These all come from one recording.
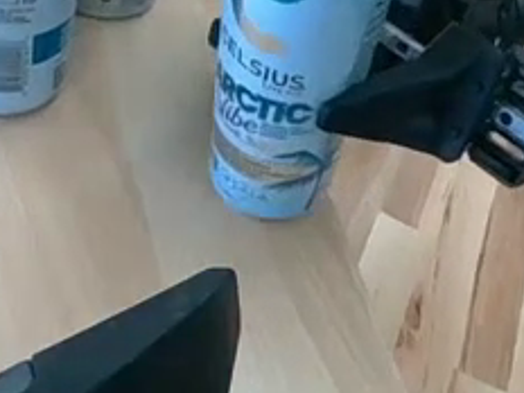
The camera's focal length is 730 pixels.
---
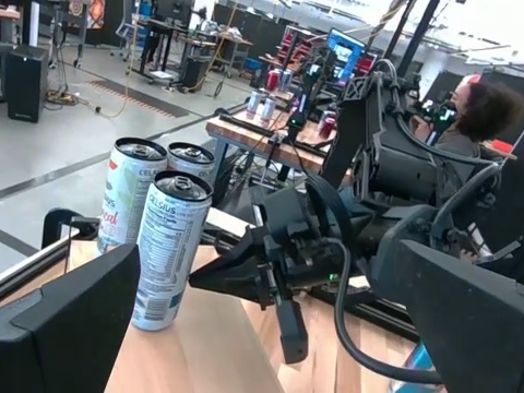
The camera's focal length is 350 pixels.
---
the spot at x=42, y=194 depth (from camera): 2215 mm.
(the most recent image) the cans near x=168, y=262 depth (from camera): 316 mm.
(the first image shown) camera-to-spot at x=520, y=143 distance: 309 mm.
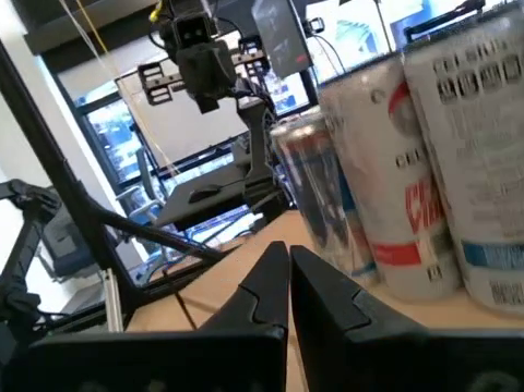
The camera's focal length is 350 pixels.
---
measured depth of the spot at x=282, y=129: 253 mm.
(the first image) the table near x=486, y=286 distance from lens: 550 mm.
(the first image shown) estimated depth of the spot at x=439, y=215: 583 mm.
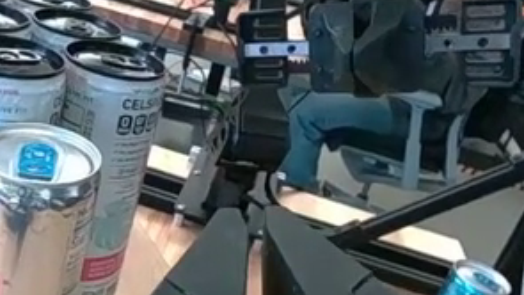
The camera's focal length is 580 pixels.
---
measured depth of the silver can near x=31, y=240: 219 mm.
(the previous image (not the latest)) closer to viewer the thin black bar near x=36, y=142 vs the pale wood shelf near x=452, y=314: The pale wood shelf.
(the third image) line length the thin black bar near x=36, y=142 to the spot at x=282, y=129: 617 mm.
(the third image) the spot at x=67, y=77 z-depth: 3620 mm.
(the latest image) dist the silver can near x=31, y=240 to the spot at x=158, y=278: 189 mm.
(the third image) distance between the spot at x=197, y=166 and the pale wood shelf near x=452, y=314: 3485 mm.
